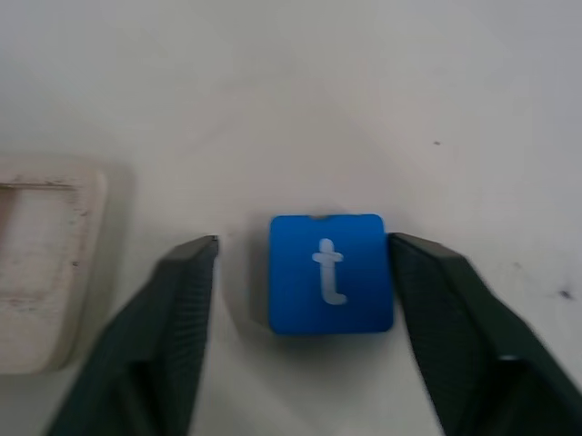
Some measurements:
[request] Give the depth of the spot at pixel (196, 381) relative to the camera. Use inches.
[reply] It's 3.1 in away.
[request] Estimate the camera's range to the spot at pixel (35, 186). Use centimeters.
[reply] Approximately 12.7 cm.
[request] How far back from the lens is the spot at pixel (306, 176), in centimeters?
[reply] Somewhere near 13.1 cm.
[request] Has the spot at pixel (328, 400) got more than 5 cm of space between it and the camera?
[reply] yes
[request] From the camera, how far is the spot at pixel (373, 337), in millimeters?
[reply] About 110 mm.
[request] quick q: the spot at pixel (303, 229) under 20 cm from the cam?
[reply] yes
